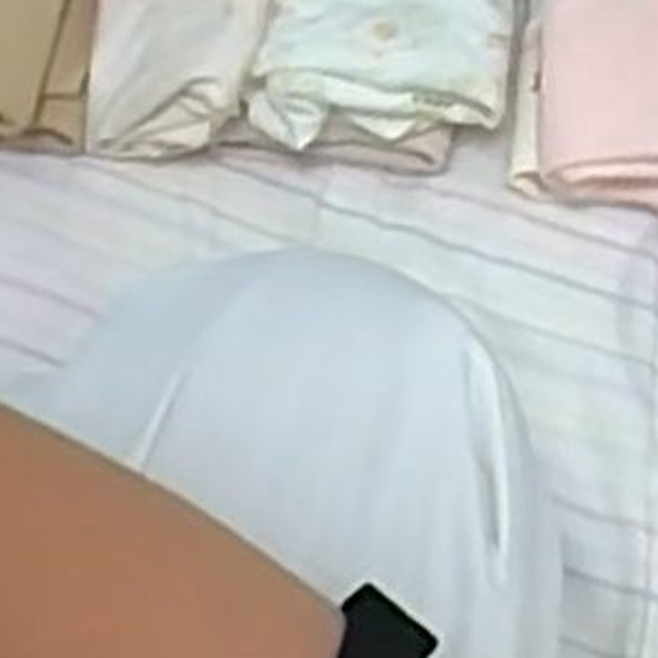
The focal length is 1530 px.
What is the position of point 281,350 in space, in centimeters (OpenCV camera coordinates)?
(-1.2, 0.5, 39.5)

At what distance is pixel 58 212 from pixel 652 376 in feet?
0.733

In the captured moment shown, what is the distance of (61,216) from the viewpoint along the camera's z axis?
22.41 inches

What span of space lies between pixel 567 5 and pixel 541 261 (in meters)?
0.091

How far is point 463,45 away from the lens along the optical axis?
52.4 centimetres

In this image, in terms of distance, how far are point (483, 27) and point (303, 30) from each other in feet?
0.213

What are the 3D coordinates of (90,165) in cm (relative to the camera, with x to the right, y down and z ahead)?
(-8.9, -6.1, 58.2)

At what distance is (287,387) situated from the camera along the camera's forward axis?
389 millimetres

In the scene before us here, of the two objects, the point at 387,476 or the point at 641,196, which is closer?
the point at 387,476

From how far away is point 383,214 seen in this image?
55.7 cm

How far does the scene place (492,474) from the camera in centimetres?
39.7

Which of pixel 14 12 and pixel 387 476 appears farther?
pixel 14 12

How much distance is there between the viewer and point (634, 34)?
518 mm

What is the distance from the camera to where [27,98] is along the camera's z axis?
563 millimetres

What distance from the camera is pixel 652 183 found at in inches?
20.45

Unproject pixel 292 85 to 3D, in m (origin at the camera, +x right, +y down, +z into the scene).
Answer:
(-0.013, -0.085, 0.533)

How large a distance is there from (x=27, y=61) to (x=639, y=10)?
22.2cm

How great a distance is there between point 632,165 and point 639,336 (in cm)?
5.9

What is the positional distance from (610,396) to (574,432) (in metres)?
0.018

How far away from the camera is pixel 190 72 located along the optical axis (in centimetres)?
53.3
